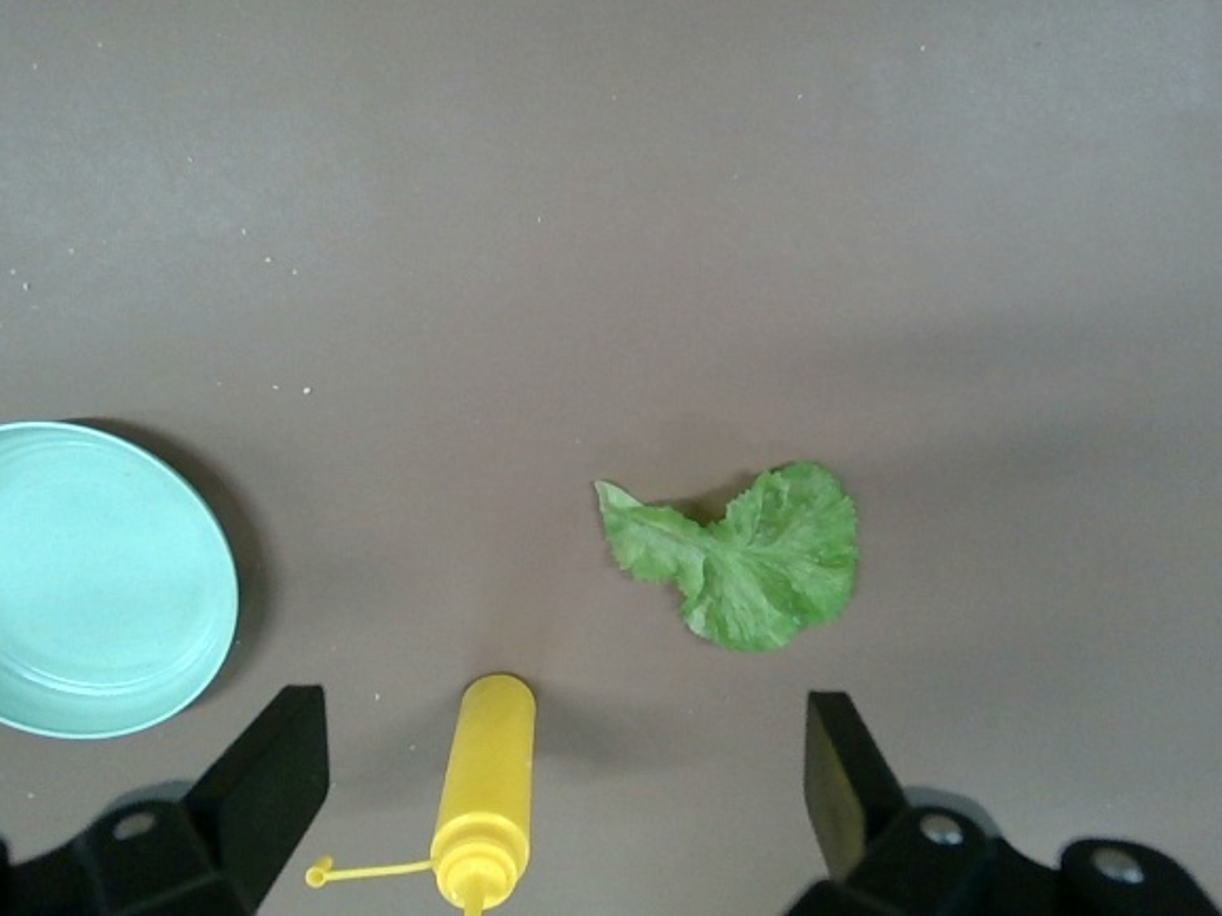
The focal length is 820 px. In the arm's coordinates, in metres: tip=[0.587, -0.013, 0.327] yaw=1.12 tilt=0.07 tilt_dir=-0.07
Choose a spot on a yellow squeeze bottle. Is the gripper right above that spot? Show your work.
Yellow squeeze bottle: at (480, 847)
Spot straight below the gripper: (589, 412)
Offset right in the image ≈ -0.054 m
Offset up in the image ≈ -0.182 m
Image right, in the arm's axes = (cos(yaw), sin(yaw)) = (cos(1.12), sin(1.12)) = (0.436, 0.900)
Image up, in the arm's axes = (-sin(yaw), cos(yaw)) = (-0.900, 0.436)
Move = offset right × image right + offset up × image up = -0.054 × (0.436, 0.900) + (-0.182) × (-0.900, 0.436) = (0.140, -0.128) m
Target = tip + move = (0.587, -0.013) + (0.140, -0.128) = (0.727, -0.141) m
Distance to move = √(0.140² + (-0.128)²) = 0.190 m
Lined up (within 0.02 m)? 0.190 ≥ 0.02, so no
